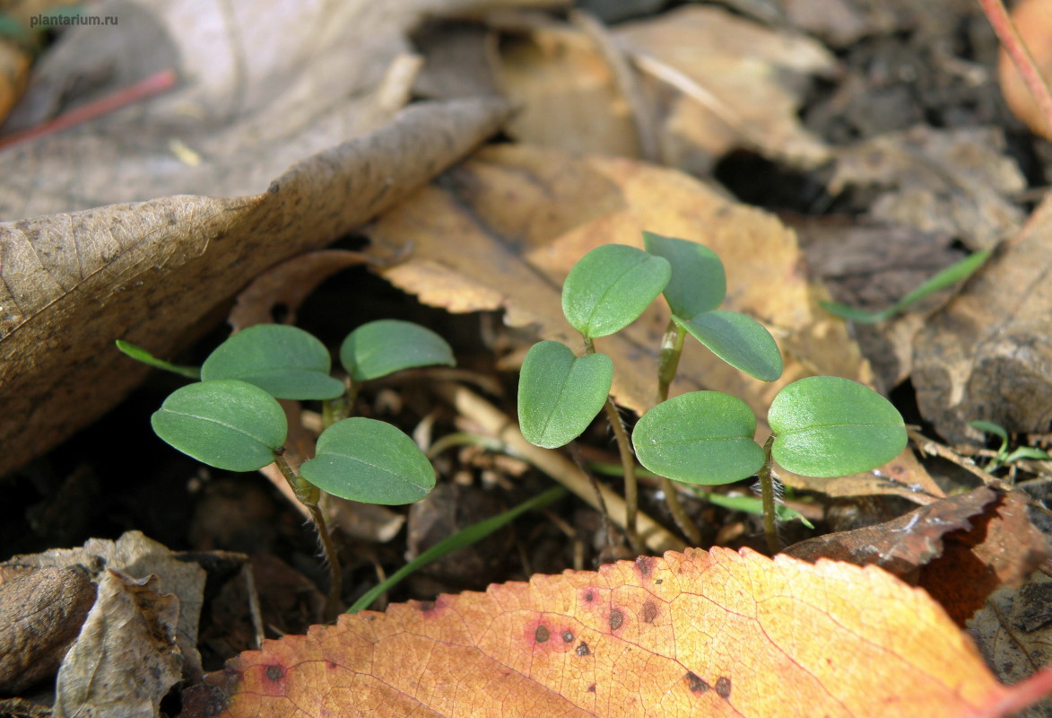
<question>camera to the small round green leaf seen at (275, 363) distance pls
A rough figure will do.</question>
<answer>I'd say 0.09 meters.</answer>
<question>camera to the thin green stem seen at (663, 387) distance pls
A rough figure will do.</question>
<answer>I'd say 0.09 meters.</answer>
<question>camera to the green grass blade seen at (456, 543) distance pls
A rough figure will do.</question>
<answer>I'd say 0.09 meters.</answer>
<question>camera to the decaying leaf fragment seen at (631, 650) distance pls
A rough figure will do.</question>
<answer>I'd say 0.08 meters.</answer>
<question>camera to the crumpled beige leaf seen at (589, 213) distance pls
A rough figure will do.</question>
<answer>I'd say 0.12 meters.</answer>
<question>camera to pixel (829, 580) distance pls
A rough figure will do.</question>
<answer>I'd say 0.07 meters.</answer>
